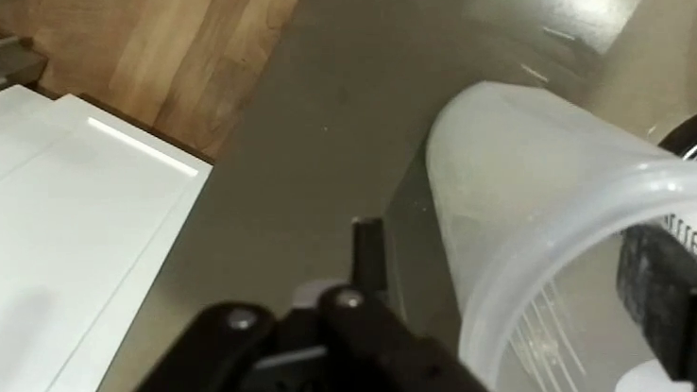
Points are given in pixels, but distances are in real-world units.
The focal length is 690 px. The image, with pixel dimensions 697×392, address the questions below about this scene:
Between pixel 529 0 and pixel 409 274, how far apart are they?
5.56 inches

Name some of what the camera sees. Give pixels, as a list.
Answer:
- bottle (527, 168)

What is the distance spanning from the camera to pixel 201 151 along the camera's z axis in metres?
1.260

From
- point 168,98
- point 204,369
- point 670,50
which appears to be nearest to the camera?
point 204,369

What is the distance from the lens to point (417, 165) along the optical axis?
1.070 feet

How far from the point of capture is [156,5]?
1.173 meters

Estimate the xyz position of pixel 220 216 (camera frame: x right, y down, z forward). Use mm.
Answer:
(-61, 10, 335)

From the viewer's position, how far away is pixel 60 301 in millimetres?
668

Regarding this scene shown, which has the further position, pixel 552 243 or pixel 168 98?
pixel 168 98

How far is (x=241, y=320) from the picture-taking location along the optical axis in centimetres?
11.5

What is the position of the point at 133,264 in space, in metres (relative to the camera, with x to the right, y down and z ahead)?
(-0.238, 0.076, 0.786)

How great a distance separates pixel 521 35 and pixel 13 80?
3.302 ft

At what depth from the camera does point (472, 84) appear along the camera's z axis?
31.2 cm

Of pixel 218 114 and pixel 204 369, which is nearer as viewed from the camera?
pixel 204 369

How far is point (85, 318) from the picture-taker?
26.19 inches

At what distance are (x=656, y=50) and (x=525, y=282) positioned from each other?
207 millimetres

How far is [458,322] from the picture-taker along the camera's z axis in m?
0.353

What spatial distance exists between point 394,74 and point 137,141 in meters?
0.851
